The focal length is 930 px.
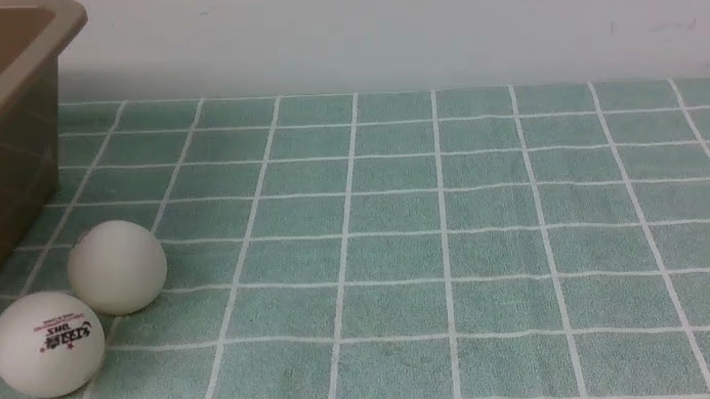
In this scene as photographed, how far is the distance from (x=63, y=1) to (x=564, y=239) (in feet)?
0.912

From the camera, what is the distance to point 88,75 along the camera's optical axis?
621 mm

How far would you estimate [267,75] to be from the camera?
61.6 cm

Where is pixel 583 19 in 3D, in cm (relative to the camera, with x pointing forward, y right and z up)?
(58.9, 14.3, 11.2)

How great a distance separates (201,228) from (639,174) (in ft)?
0.755

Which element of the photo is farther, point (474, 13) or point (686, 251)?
point (474, 13)

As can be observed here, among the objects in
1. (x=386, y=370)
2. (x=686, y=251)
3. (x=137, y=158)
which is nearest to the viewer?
(x=386, y=370)

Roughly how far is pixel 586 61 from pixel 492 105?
81 millimetres

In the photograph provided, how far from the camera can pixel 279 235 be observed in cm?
45.6

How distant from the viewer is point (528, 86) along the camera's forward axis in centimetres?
59.4

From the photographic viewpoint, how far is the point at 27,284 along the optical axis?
0.430 metres

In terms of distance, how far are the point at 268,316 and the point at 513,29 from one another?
0.938 feet

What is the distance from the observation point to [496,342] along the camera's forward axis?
37.7 cm

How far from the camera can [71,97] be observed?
2.064 feet

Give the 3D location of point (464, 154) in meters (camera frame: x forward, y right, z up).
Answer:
(0.517, 0.061, 0.025)

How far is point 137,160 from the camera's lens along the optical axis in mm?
531

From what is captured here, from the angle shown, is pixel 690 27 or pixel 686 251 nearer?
pixel 686 251

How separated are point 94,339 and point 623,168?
29.0 cm

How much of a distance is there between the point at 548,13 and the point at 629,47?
5.9 cm

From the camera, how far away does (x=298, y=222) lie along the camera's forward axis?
1.524 feet

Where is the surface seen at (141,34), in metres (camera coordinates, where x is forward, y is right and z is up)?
(0.604, -0.135, 0.105)

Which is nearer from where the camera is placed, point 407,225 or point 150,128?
point 407,225

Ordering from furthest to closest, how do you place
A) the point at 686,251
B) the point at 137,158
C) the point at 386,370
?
the point at 137,158
the point at 686,251
the point at 386,370
